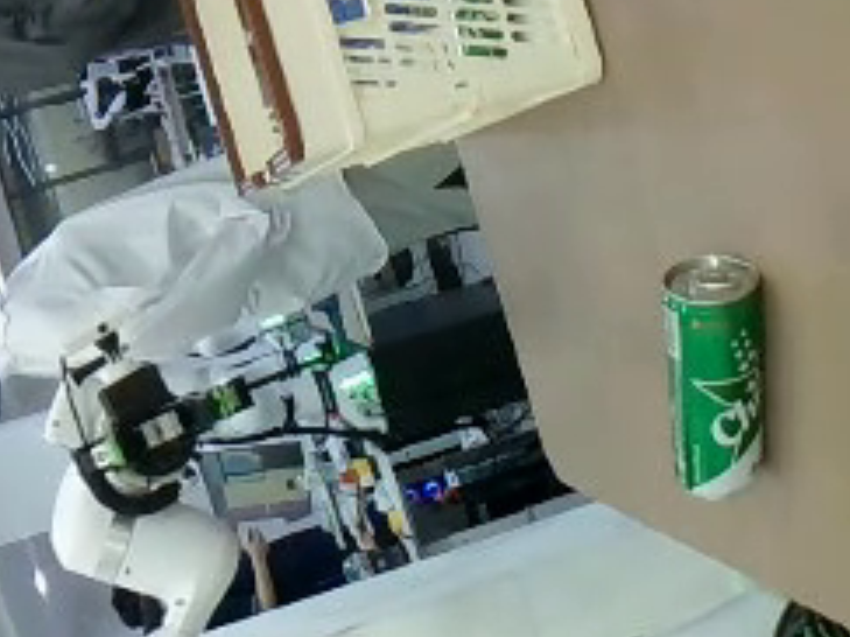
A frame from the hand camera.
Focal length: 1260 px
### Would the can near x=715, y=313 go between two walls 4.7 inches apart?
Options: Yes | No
Yes

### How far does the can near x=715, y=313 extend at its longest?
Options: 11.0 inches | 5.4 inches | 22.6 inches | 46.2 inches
5.4 inches

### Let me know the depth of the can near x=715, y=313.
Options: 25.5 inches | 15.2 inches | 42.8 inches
25.5 inches

